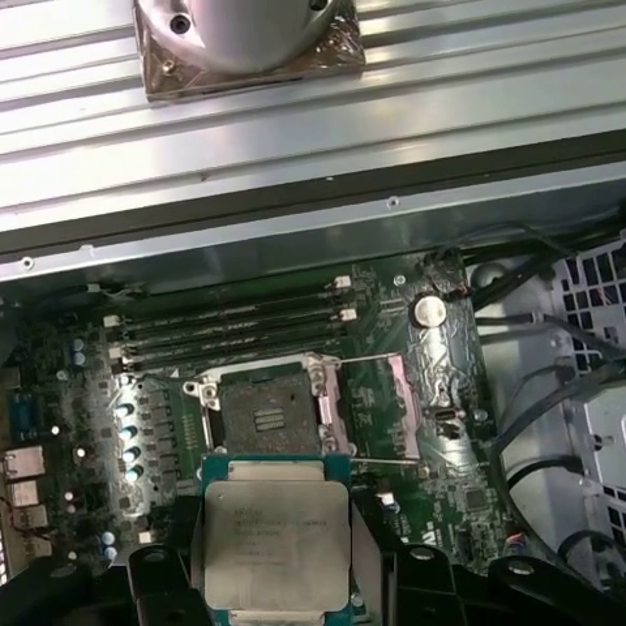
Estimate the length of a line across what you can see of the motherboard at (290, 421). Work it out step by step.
Physical size ≈ 30.2 cm
Edge pixels: (12, 436), (489, 411)
Apparent size = sqrt((489 - 12)^2 + (436 - 411)^2) = 478 px
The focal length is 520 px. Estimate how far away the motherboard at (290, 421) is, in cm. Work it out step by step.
Distance = focal length * physical size / apparent size = 520 * 30.2 / 478 = 32.9 cm
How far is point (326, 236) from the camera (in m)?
0.253
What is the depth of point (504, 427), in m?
0.341
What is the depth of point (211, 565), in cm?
15.3
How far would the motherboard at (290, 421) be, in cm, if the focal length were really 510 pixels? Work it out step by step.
Distance = focal length * physical size / apparent size = 510 * 30.2 / 478 = 32.2 cm
